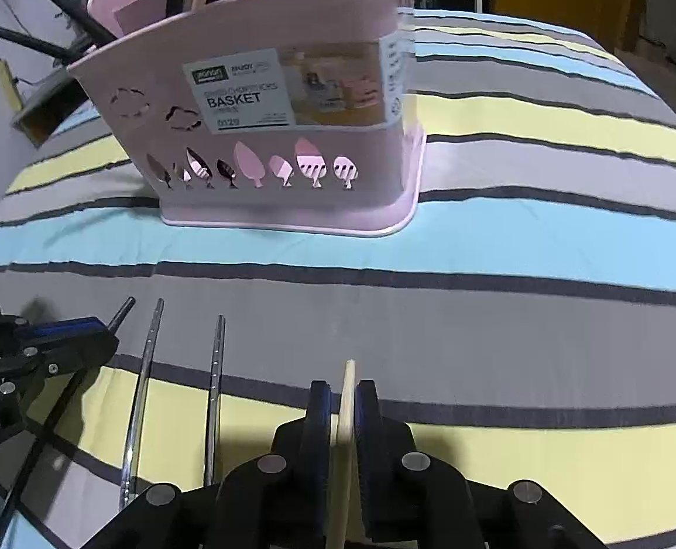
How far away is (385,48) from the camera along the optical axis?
9.4 centimetres

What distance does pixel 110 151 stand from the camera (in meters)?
0.264

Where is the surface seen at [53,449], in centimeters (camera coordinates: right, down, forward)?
(-14.6, 8.5, 12.4)

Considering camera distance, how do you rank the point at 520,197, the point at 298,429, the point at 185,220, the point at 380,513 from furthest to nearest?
the point at 185,220, the point at 520,197, the point at 298,429, the point at 380,513

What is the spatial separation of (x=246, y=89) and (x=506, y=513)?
144 mm

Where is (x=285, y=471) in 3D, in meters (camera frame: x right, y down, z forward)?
(-0.012, 0.043, 0.070)

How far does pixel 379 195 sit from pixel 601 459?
136mm

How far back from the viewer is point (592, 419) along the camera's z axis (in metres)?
0.096

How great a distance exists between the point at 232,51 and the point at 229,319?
0.105 m

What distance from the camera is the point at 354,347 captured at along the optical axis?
0.130m

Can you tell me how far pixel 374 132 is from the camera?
12.0 centimetres

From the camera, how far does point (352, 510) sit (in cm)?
9.9

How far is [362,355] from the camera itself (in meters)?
0.128

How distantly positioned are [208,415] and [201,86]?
0.407ft

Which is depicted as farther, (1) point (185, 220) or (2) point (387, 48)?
(1) point (185, 220)

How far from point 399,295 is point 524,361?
5.4 centimetres

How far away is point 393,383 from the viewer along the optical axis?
121 mm

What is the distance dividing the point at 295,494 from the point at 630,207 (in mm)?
194

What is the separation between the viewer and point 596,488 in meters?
0.083

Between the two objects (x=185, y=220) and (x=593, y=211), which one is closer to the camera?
(x=593, y=211)

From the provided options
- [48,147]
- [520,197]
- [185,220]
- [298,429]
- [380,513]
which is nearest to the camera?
[380,513]

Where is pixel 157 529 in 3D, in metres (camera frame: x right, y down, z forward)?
(-0.035, 0.048, 0.050)

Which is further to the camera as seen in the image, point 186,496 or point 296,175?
point 296,175
